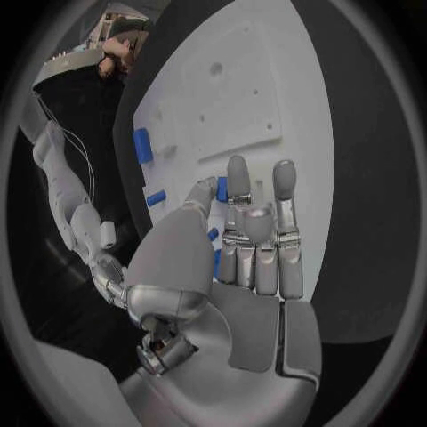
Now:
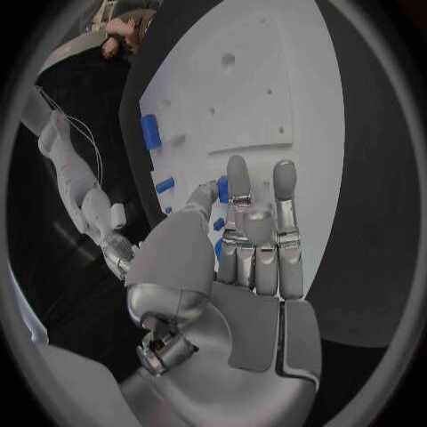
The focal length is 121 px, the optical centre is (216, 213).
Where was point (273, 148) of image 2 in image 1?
[263, 146]
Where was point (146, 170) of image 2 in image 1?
[138, 187]
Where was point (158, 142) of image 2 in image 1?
[150, 156]
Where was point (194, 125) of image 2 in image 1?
[185, 135]
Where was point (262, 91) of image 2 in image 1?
[249, 92]
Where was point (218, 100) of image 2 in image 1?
[207, 106]
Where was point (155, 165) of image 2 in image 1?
[147, 181]
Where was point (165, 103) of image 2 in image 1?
[157, 115]
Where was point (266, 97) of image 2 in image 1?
[252, 97]
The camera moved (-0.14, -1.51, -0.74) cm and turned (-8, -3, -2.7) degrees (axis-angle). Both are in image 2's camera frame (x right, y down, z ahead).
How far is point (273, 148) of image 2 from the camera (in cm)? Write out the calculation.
Same point in image 1: (263, 146)
Lens distortion: too large to triangulate
Depth by eye ≈ 11.1 cm
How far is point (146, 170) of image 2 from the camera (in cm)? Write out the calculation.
Same point in image 1: (138, 187)
Lens distortion: too large to triangulate
Depth by eye ≈ 36.6 cm
